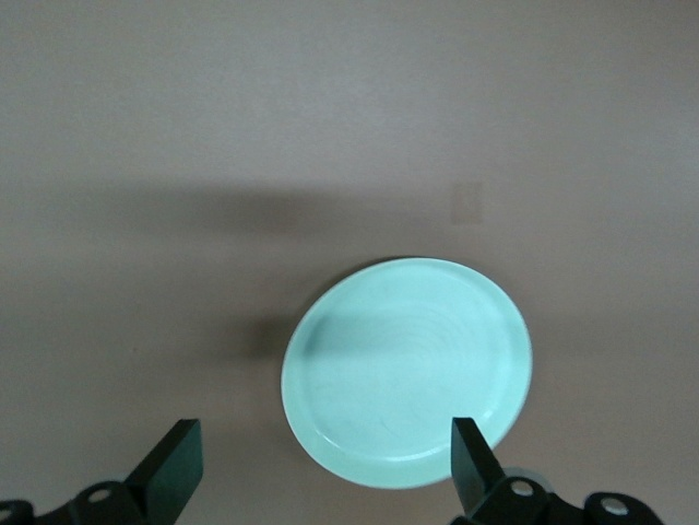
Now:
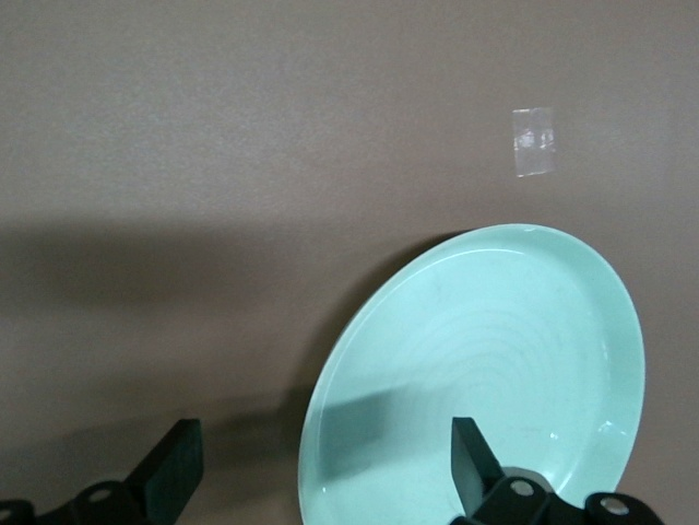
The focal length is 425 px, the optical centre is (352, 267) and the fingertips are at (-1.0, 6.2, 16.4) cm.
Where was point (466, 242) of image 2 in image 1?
[410, 263]
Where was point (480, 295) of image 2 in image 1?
[416, 297]
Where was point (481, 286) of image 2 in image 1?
[417, 291]
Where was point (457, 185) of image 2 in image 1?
[408, 226]
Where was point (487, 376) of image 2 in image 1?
[415, 348]
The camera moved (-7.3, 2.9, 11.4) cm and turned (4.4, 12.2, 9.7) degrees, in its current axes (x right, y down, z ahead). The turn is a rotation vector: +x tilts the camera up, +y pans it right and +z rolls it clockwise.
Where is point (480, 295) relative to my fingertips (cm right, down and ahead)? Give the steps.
Match in image 1: (416, 297)
Lens distortion: small
Corrected for the turn = (416, 297) rotated by (-4.4, -12.2, -9.7) degrees = (332, 326)
Shift in x = 332 − 480 = -148 px
Pixels from centre = 332 − 352 = -20 px
Depth = (focal length × move right − pixels from centre × move ahead) / shift = (425 × (-7.3) − (-20) × 11.4) / (-148) = (-3102.5 − (-228)) / (-148) = -2874.5 / (-148) = 19.4 cm
Right of the camera = (x − centre x) × depth / focal length = (480 − 352) × 19.4 / 425 = 5.8 cm
Down from the camera = (y − centre y) × depth / focal length = (295 − 267) × 19.4 / 425 = 1.3 cm
From the fingertips = (right, down, depth) − fingertips = (5.8, 1.3, 19.4) − (-1.0, 6.2, 16.4) = (6.8, -4.9, 3.0) cm
Would closing now pinch that exact spot? no
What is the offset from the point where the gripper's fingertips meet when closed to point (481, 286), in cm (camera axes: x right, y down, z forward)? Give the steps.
Match in image 1: (417, 291)
Lens distortion: small
Corrected for the turn = (417, 291) rotated by (-4.4, -12.2, -9.7) degrees = (332, 320)
Shift in x = 332 − 481 = -149 px
Pixels from centre = 332 − 352 = -20 px
Depth = (focal length × move right − pixels from centre × move ahead) / shift = (425 × (-7.3) − (-20) × 11.4) / (-149) = (-3102.5 − (-228)) / (-149) = -2874.5 / (-149) = 19.3 cm
Right of the camera = (x − centre x) × depth / focal length = (481 − 352) × 19.3 / 425 = 5.9 cm
Down from the camera = (y − centre y) × depth / focal length = (286 − 267) × 19.3 / 425 = 0.9 cm
From the fingertips = (right, down, depth) − fingertips = (5.9, 0.9, 19.3) − (-1.0, 6.2, 16.4) = (6.9, -5.3, 2.9) cm
Would closing now pinch that exact spot? no
